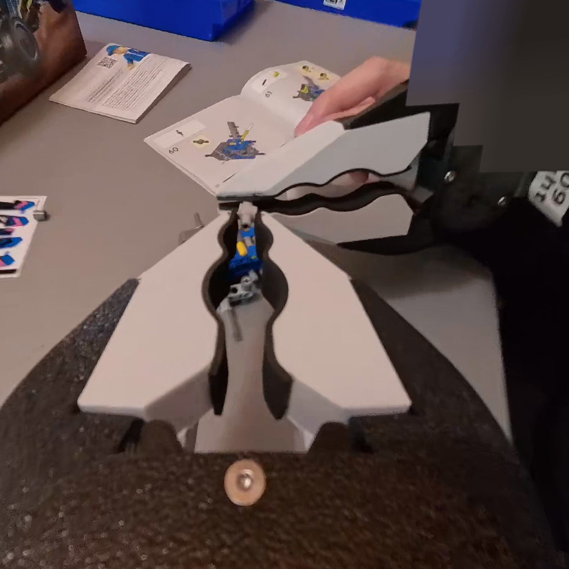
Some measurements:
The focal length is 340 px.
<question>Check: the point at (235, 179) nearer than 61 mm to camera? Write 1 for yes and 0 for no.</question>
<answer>0</answer>
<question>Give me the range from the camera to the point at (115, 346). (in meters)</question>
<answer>0.074 m</answer>
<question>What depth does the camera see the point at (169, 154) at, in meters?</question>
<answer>0.293 m</answer>
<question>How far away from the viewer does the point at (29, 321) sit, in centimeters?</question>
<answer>19.9 cm</answer>
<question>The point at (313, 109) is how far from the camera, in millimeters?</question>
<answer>187 mm</answer>
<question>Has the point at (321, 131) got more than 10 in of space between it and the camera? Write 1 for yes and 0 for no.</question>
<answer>0</answer>
